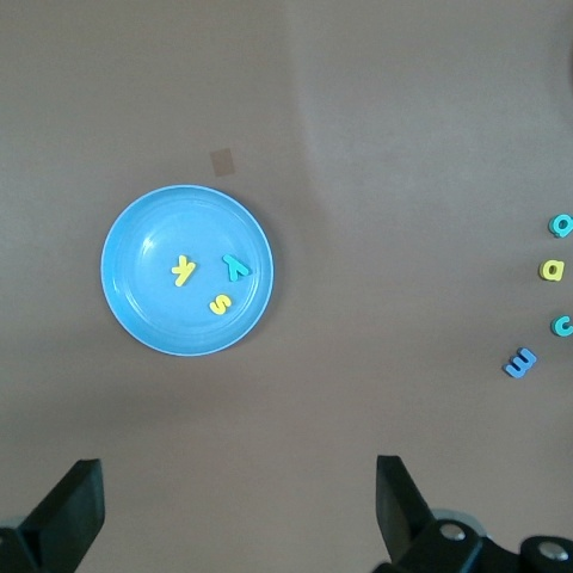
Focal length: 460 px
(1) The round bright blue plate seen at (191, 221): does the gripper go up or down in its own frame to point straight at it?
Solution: up
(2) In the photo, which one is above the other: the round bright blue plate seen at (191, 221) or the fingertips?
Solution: the round bright blue plate seen at (191, 221)
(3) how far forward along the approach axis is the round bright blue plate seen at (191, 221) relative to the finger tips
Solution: about 39 cm
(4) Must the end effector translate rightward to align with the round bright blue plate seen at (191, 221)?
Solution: no
